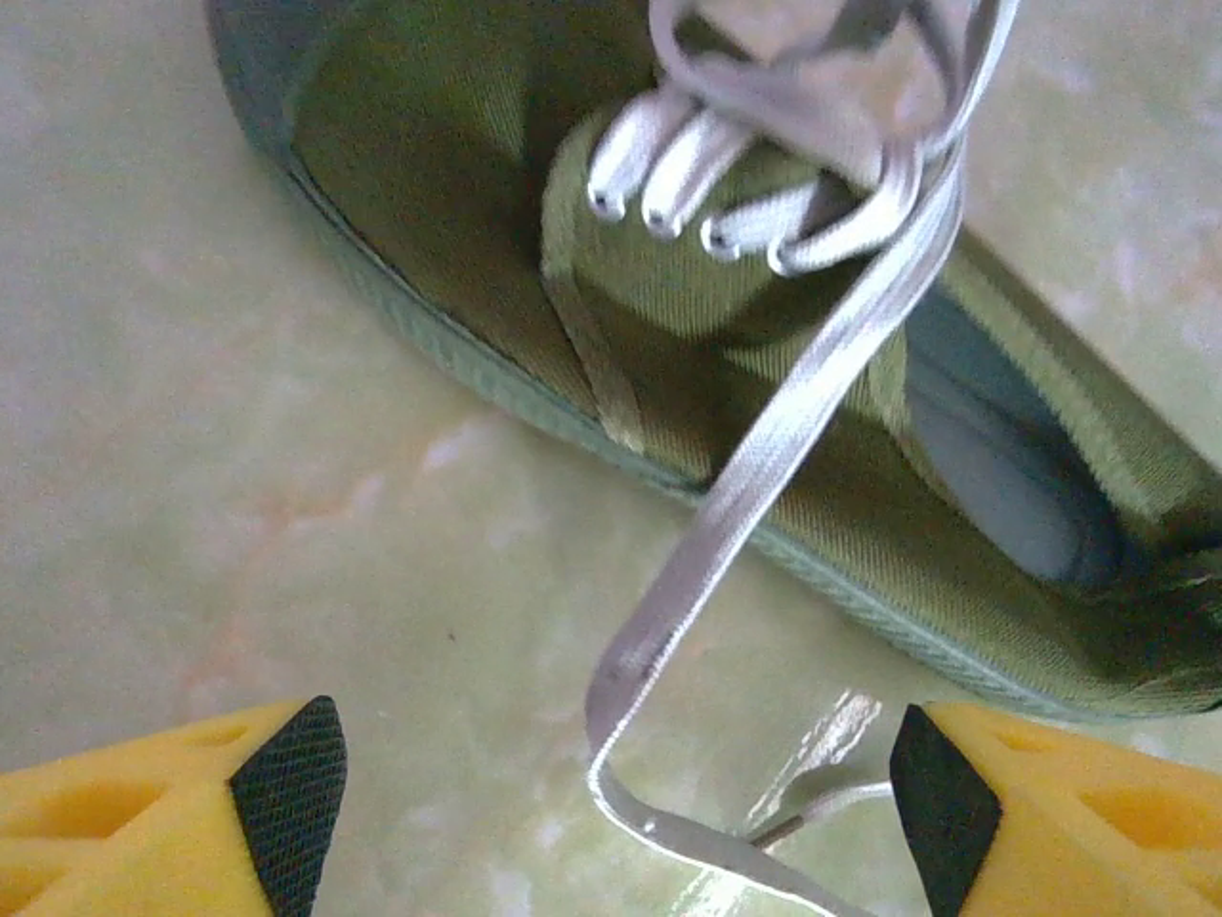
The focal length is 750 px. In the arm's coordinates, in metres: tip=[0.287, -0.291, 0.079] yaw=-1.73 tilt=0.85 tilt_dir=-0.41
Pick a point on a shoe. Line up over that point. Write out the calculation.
Shoe: at (440, 172)
Spot straight below the gripper: (535, 690)
Error right in the image ≈ -0.029 m
Error up in the image ≈ 0.094 m
Image right, in the arm's axes = (cos(yaw), sin(yaw)) = (cos(-1.73), sin(-1.73)) = (-0.159, -0.987)
Image up, in the arm's axes = (-sin(yaw), cos(yaw)) = (0.987, -0.159)
Move = error right × image right + error up × image up = -0.029 × (-0.159, -0.987) + 0.094 × (0.987, -0.159) = (0.097, 0.014) m
Goal = tip + move = (0.287, -0.291) + (0.097, 0.014) = (0.384, -0.277) m
Length of the move = √(0.097² + 0.014²) = 0.098 m
Lined up before moving (within 0.02 m)? 0.098 ≥ 0.02, so no
